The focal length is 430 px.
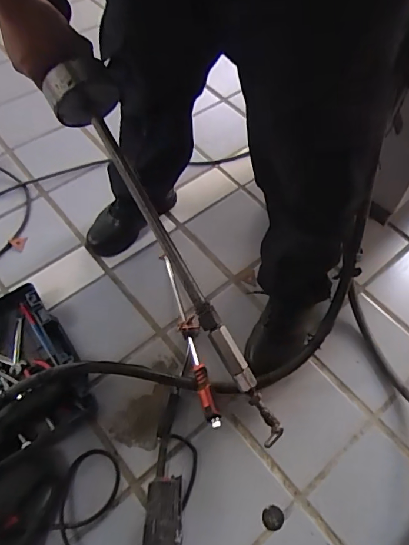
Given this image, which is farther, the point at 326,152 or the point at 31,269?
the point at 31,269

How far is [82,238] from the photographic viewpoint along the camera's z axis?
1094 millimetres

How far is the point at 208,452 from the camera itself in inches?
32.37

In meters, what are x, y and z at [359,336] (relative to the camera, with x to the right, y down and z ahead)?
(0.344, 0.141, 0.937)

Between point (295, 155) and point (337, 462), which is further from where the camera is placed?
point (337, 462)

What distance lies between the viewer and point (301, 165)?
602 millimetres

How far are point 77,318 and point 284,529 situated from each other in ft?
1.98

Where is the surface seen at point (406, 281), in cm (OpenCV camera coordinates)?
(49.7, 2.0, 102.8)

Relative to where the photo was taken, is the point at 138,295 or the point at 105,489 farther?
the point at 138,295

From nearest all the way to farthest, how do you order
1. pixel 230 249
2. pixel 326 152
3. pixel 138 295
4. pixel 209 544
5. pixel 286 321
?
pixel 326 152 < pixel 209 544 < pixel 286 321 < pixel 138 295 < pixel 230 249

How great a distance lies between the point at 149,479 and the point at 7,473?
0.810ft

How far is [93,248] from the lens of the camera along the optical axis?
1052 millimetres

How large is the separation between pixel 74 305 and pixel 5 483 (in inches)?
15.02

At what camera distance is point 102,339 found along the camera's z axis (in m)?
0.97

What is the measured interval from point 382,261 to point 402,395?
1.123 feet

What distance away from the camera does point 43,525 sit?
76.7 centimetres

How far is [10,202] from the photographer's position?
46.39 inches

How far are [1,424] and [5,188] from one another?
692 mm

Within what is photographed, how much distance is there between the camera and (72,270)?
3.440 feet

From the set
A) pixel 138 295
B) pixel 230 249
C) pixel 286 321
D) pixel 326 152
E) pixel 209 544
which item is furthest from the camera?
pixel 230 249

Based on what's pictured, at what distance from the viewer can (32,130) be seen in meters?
1.32

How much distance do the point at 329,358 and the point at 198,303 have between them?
1.613ft

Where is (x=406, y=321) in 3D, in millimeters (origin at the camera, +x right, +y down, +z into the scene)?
(467, 113, 966)
